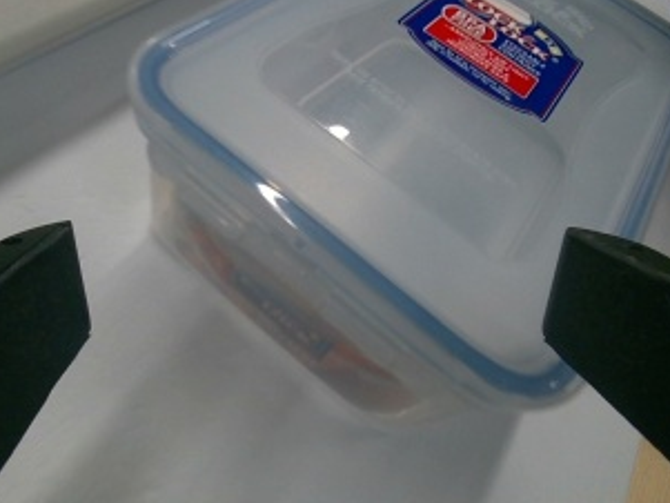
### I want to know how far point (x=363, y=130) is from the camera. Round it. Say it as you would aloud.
Twelve centimetres

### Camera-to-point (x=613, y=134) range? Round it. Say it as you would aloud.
Sixteen centimetres

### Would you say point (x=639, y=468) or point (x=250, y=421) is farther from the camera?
Point (x=639, y=468)

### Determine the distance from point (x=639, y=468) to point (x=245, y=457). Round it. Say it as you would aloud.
Fourteen centimetres

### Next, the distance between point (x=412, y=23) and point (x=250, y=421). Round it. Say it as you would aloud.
Thirteen centimetres

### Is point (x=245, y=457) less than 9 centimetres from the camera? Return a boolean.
False

